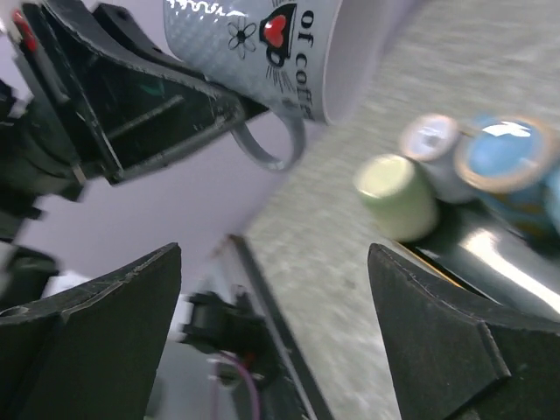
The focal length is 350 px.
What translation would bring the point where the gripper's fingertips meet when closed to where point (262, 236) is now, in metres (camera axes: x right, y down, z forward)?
(-0.050, 0.045, 0.626)

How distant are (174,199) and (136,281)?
69.9 centimetres

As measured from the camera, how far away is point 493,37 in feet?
1.813

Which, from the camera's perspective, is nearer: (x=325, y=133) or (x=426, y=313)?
(x=426, y=313)

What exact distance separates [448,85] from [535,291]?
0.368m

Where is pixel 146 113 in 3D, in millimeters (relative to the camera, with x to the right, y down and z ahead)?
(-76, -52, 187)

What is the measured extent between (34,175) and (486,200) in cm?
39.8

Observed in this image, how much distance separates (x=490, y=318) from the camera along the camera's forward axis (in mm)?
69

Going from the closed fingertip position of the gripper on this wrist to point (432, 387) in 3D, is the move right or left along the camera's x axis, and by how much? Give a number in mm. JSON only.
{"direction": "right", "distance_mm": 41}

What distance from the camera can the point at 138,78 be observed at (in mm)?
182

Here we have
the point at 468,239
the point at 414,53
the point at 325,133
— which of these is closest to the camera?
the point at 468,239

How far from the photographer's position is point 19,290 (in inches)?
17.30

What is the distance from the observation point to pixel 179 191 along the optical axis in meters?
0.768

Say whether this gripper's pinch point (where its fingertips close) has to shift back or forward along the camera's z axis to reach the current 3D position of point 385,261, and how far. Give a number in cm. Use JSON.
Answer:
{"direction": "back", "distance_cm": 2.6}

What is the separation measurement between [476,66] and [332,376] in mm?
530

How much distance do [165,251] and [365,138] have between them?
0.597m

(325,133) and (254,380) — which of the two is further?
(325,133)

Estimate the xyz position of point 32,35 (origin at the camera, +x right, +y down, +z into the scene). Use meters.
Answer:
(-0.130, -0.089, 0.175)

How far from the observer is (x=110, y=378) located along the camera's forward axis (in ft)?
0.296

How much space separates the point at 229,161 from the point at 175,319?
0.370m

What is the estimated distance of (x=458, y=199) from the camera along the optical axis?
0.459m

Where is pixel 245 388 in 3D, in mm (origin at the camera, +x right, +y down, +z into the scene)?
(-71, 311, 592)

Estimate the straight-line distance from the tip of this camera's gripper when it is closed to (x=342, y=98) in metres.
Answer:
0.075

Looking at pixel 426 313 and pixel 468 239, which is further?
pixel 468 239

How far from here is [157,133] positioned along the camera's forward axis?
0.188 metres

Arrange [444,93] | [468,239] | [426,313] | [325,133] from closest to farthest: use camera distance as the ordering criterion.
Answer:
[426,313] → [468,239] → [444,93] → [325,133]

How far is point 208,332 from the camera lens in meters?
0.540
